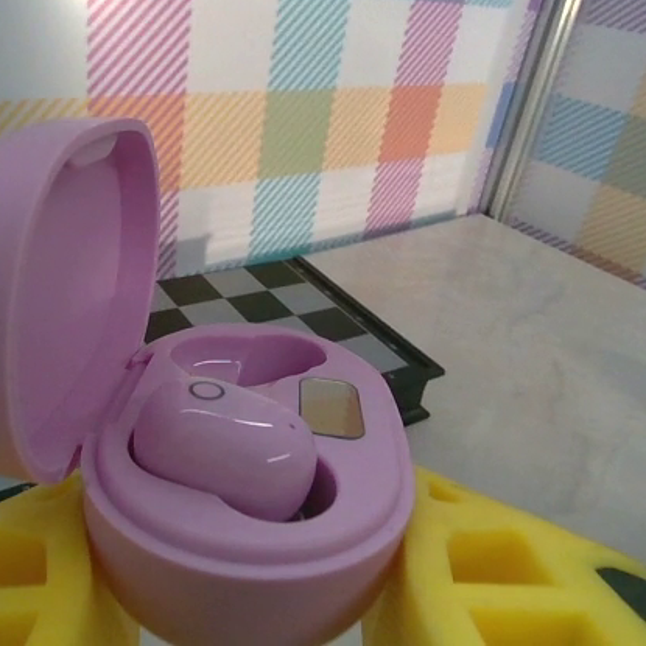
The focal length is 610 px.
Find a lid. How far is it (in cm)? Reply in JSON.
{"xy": [47, 256], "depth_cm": 8.1}
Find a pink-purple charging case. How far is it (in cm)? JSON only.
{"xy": [44, 372], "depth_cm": 8.1}
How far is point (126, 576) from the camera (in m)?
0.062
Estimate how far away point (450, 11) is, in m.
0.669
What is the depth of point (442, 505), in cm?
7.2
